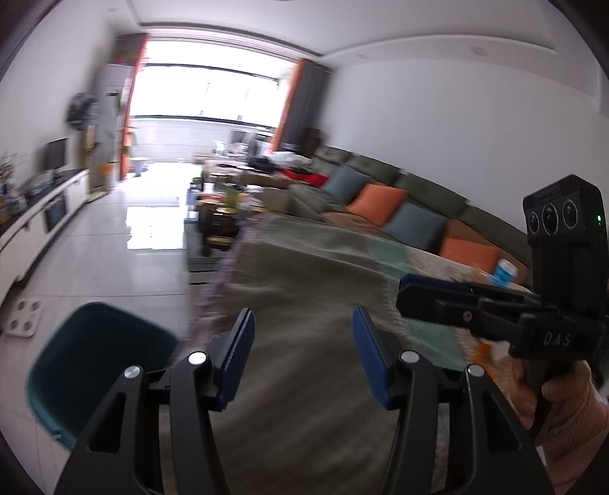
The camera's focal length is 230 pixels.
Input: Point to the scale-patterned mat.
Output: I can't see the scale-patterned mat here.
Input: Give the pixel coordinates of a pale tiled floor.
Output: (114, 236)
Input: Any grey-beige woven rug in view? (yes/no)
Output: yes
